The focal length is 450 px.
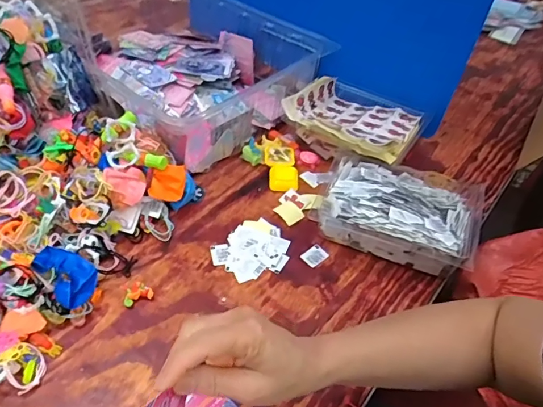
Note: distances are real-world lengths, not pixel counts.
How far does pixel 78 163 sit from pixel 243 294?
29.1 cm

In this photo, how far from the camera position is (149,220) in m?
0.608

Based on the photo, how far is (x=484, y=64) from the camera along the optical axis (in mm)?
1005

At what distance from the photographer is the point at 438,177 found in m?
0.709

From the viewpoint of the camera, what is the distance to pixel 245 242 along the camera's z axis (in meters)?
0.607

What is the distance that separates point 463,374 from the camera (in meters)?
0.385

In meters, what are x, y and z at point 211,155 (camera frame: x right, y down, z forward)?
(-0.096, -0.076, 0.708)

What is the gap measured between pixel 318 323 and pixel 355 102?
43.1 cm

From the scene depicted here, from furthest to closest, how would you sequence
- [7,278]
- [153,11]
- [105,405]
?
[153,11] → [7,278] → [105,405]

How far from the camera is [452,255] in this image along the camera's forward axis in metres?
0.549

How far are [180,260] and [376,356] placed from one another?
0.299 metres

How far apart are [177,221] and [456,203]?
15.43 inches

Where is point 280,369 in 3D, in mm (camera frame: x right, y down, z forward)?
(6, 124, 330)

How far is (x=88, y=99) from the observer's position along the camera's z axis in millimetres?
627

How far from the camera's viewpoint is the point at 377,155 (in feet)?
2.157

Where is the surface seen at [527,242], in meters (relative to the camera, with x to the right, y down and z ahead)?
(0.369, 0.057, 0.657)

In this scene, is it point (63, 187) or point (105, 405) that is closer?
point (105, 405)

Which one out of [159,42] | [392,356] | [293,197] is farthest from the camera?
[159,42]

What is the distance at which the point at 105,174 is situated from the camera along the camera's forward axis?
58.3 centimetres

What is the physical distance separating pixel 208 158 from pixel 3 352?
15.18 inches

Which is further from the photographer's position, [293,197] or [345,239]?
[293,197]

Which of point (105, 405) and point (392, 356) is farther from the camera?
point (105, 405)

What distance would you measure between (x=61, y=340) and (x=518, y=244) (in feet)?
2.069
